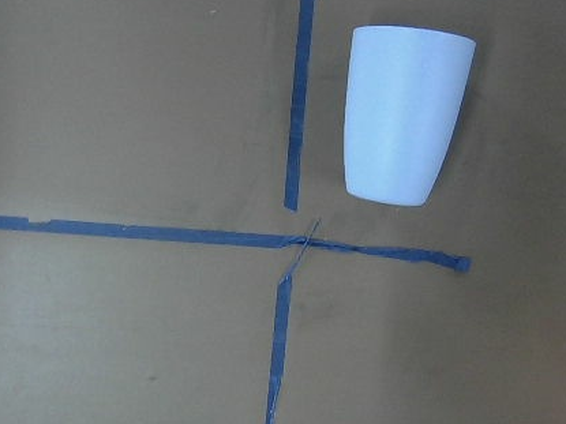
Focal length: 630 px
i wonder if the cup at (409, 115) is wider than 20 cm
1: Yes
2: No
2
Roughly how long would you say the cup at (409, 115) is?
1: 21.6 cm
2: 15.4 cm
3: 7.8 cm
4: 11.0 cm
4
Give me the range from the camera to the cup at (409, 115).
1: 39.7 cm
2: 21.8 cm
1
